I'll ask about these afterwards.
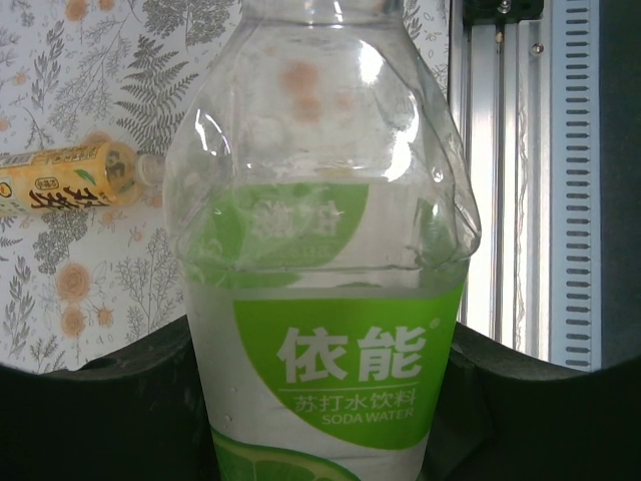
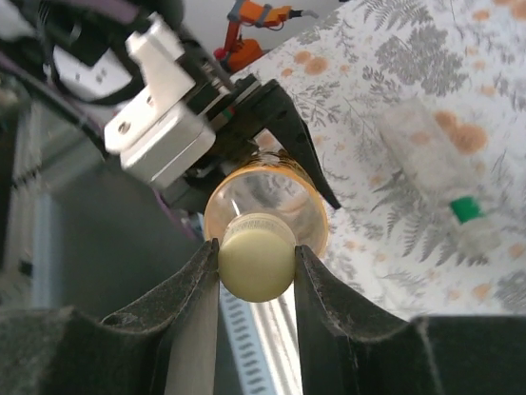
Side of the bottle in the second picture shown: right.
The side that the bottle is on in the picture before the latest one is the left.
